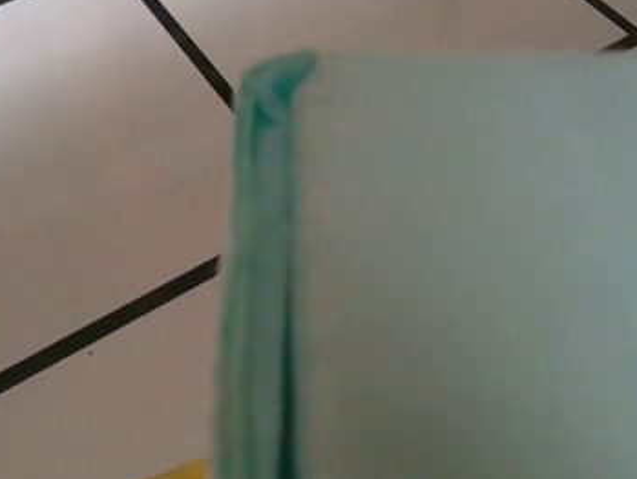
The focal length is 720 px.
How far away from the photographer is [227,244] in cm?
14.7

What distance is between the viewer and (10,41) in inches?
6.91

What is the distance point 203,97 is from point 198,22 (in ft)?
0.09

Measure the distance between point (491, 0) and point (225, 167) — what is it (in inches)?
3.49

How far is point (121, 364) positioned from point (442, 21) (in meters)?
0.12

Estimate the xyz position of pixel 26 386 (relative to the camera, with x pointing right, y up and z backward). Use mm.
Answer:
(-54, -27, -130)

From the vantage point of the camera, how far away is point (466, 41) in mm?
185

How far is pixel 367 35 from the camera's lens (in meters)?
0.18

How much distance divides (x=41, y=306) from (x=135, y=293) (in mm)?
19

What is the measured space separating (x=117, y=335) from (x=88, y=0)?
9.7 centimetres

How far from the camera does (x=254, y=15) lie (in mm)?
186

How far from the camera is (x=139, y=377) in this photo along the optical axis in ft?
0.43

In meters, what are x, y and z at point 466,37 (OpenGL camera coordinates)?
(0.037, 0.051, -0.186)

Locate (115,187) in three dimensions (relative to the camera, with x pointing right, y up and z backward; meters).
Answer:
(-0.044, 0.011, -0.154)

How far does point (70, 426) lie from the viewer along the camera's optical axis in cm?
12.7

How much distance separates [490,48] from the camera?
0.18m

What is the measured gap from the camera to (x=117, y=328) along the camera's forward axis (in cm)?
13.7
